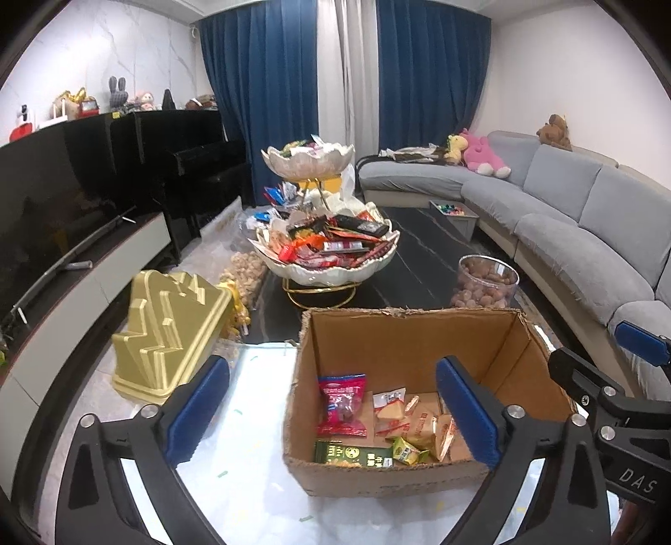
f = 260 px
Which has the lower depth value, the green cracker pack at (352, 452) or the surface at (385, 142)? the green cracker pack at (352, 452)
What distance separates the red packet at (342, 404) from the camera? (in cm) approximately 27.0cm
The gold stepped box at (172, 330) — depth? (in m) approximately 0.248m
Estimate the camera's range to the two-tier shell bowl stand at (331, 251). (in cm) approximately 43.6cm
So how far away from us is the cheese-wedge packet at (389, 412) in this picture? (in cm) approximately 28.0cm
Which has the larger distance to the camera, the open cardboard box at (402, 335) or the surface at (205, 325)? the surface at (205, 325)
